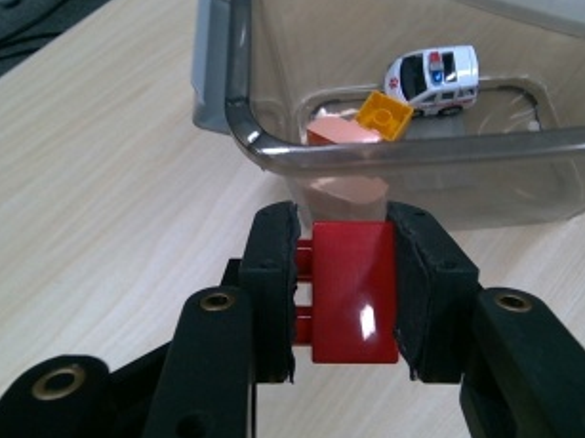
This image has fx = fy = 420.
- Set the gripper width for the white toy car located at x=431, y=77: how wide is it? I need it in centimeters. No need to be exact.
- 6 centimeters
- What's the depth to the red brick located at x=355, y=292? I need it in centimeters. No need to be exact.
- 9 centimeters
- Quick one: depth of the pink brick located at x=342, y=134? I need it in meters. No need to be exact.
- 0.27 meters
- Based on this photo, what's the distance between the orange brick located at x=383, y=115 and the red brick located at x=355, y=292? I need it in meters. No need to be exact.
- 0.22 meters
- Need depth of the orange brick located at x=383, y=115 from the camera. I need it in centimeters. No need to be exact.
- 29 centimeters
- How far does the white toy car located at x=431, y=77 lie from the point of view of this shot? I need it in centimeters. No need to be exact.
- 28 centimeters
